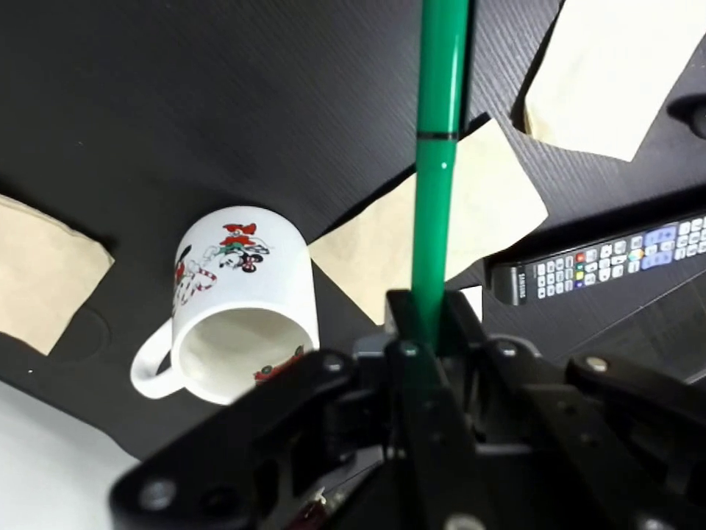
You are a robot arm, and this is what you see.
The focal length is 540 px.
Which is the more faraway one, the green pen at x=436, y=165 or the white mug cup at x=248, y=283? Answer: white mug cup
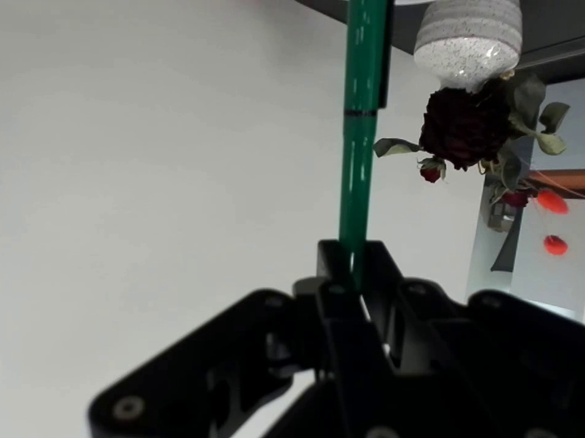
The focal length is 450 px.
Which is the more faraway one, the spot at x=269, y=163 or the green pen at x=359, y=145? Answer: spot at x=269, y=163
